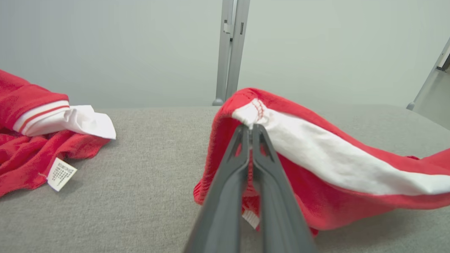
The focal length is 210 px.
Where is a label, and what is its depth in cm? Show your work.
Position in the image: (62, 171)
Opposite edges: (52, 187), (66, 163)
Apparent span = sqrt((66 - 52)^2 + (187 - 163)^2) = 28 px
Physical span ≈ 2.6 cm
Depth = focal length * physical span / apparent span = 210 * 2.6 / 28 = 19.5 cm
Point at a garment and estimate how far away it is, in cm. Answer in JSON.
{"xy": [354, 182], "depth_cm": 12.2}
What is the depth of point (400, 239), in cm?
22.0
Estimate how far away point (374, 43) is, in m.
0.805
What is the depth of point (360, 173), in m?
0.122
